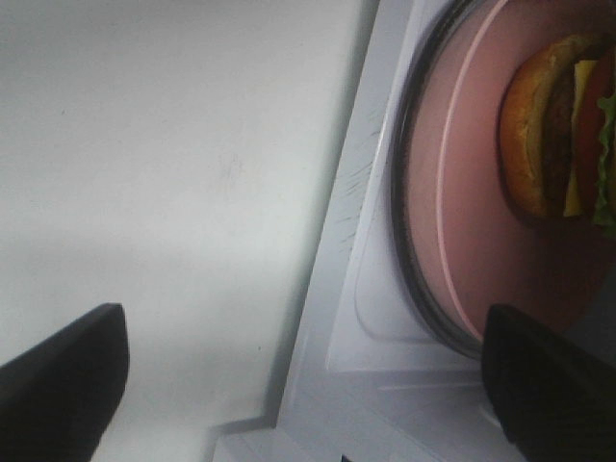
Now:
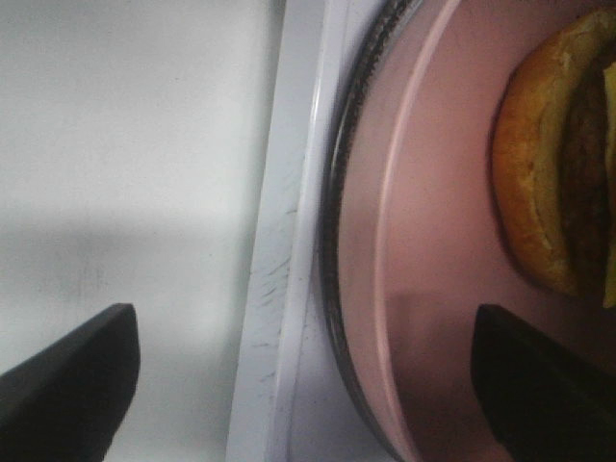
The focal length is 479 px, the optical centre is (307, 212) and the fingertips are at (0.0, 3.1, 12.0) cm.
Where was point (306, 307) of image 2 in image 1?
[377, 197]
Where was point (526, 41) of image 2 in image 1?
[529, 49]
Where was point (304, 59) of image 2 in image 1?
[393, 40]
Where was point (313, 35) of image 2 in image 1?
[400, 27]
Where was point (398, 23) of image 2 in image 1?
[454, 24]
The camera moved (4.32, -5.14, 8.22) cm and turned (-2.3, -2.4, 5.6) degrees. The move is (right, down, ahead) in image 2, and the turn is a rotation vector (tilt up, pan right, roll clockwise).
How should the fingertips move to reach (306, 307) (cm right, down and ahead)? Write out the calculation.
Match in image 1: (377, 197)
Lens distortion: small
Corrected for the turn = (377, 197) rotated by (2.3, 2.4, -5.6) degrees = (395, 170)
Shift in y = 170 - 307 = -137 px
Pixels from centre = 170 - 212 = -42 px
Depth = (focal length * move down - pixels from centre * move ahead) / shift = (479 * (-5.14) - (-42) * 8.22) / (-137) = (-2462.06 - (-345.24)) / (-137) = -2116.82 / (-137) = 15.5 cm
Right of the camera = (x - centre x) * depth / focal length = (306 - 307) * 15.5 / 479 = 0.0 cm
Down from the camera = (y - centre y) * depth / focal length = (307 - 212) * 15.5 / 479 = 3.1 cm
From the fingertips = (right, down, depth) - fingertips = (0.0, 3.1, 15.5) - (0.0, 3.1, 12.0) = (0.0, 0.0, 3.5) cm
Would closing now pinch that exact spot? no
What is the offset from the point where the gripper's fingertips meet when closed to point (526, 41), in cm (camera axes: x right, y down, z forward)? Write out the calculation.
Match in image 1: (529, 49)
Lens distortion: small
Corrected for the turn = (529, 49) rotated by (2.3, 2.4, -5.6) degrees = (539, 1)
Shift in y = 1 - 41 = -40 px
Pixels from centre = 1 - 212 = -211 px
Depth = (focal length * move down - pixels from centre * move ahead) / shift = (479 * (-5.14) - (-211) * 8.22) / (-40) = (-2462.06 - (-1734.42)) / (-40) = -727.64 / (-40) = 18.2 cm
Right of the camera ~ 8.2 cm
Down from the camera ~ -6.4 cm
From the fingertips = (right, down, depth) - fingertips = (8.2, -6.4, 18.2) - (0.0, 3.1, 12.0) = (8.2, -9.5, 6.2) cm
Would closing now pinch that exact spot? no
